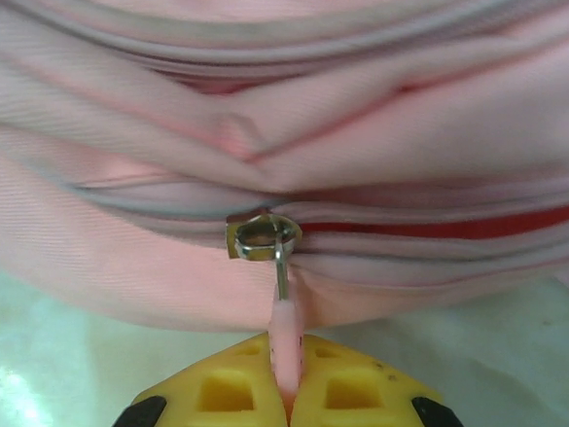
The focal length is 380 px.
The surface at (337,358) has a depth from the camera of 0.08 m.
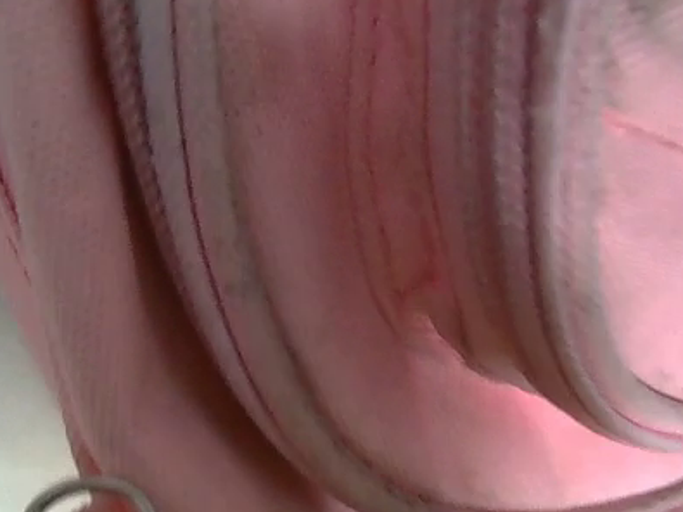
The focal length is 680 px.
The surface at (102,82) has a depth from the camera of 0.07 m.
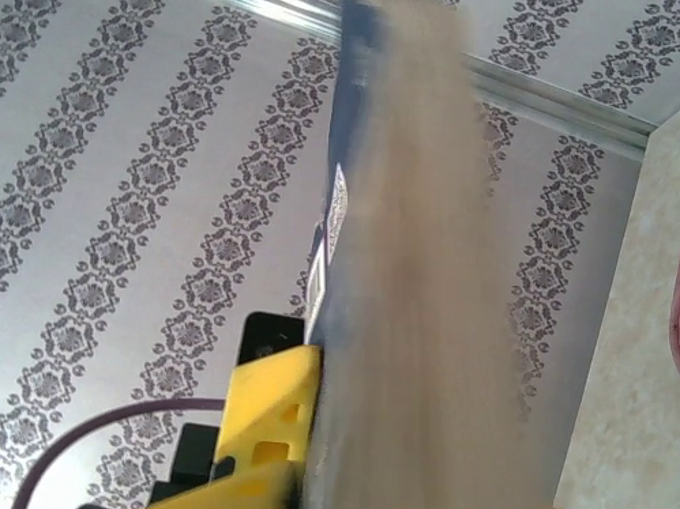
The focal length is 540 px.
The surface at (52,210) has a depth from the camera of 0.71 m.
